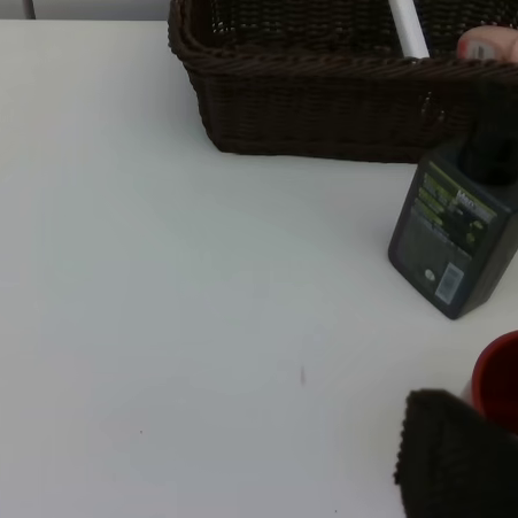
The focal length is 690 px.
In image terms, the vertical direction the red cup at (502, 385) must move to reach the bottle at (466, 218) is up.
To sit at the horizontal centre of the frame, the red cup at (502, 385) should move left.
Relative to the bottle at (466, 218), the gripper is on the left.
